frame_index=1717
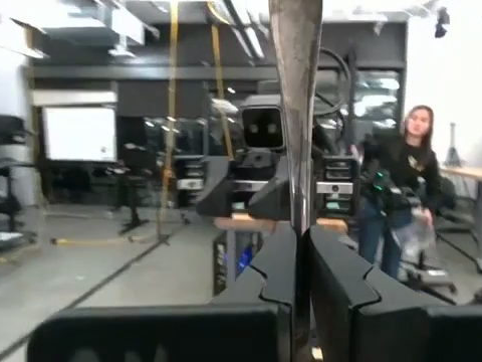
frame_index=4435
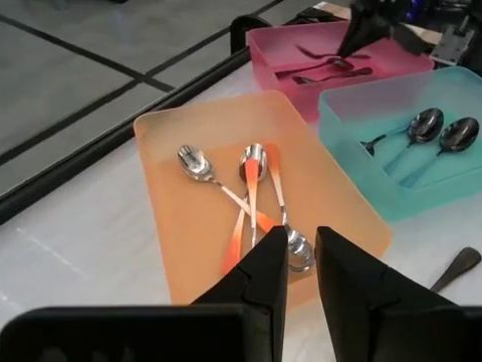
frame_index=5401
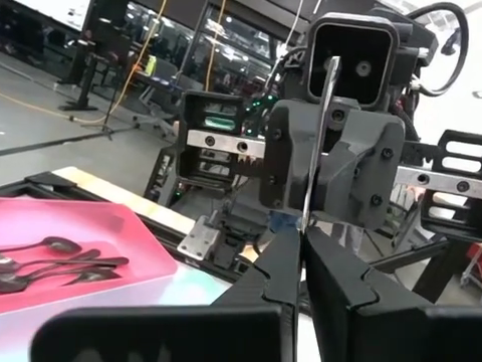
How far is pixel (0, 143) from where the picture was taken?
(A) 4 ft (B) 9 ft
B
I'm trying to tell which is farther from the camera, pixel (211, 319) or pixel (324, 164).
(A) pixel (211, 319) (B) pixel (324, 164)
B
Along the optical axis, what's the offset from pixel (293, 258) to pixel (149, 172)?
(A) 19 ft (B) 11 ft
B
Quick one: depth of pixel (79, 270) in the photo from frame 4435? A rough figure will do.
1 ft
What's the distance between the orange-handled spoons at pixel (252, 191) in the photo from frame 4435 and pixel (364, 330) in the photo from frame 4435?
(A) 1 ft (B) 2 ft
A
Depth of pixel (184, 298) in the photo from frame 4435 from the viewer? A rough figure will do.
1 ft
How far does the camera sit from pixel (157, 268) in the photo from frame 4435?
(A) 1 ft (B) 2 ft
A
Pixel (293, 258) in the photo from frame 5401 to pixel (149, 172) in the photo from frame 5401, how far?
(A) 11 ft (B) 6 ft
A
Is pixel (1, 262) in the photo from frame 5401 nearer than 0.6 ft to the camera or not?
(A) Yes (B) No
B
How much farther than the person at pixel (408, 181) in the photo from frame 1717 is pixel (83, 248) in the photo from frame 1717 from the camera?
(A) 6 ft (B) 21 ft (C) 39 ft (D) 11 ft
A
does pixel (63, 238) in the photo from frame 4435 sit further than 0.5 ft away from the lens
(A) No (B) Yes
B
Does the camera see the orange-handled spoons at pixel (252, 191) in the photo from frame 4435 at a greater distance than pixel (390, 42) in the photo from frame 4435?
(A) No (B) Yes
A
